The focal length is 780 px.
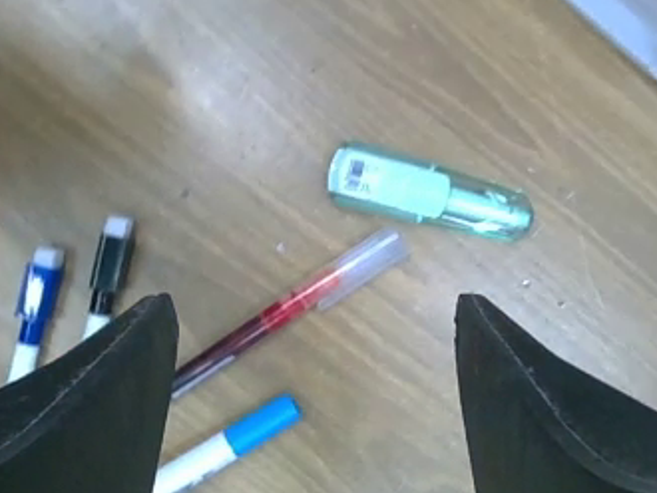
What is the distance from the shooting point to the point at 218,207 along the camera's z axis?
330 mm

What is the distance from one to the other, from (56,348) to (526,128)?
0.219 m

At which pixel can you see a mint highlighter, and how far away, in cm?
(429, 191), 31.6 cm

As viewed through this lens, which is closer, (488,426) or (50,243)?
(488,426)

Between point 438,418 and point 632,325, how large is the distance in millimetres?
91

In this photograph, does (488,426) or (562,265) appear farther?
(562,265)

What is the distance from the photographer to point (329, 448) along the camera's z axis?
330 millimetres

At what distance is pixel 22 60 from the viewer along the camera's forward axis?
13.06 inches

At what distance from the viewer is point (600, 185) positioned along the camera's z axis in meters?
0.329

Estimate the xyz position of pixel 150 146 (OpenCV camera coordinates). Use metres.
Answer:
(-0.075, -0.043, 0.331)

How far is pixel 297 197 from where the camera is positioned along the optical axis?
12.99 inches

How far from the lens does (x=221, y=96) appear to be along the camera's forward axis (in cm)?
33.1

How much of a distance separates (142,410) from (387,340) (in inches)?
8.32

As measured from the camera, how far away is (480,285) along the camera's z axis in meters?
0.329

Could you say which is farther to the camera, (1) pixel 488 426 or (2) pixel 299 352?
(2) pixel 299 352

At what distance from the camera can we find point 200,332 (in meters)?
0.331

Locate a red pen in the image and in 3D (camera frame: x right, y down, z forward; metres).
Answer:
(289, 311), at (-0.016, 0.026, 0.322)

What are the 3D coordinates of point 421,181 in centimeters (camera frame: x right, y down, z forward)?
(3.8, -2.6, 31.6)

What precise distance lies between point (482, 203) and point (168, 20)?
6.06 inches
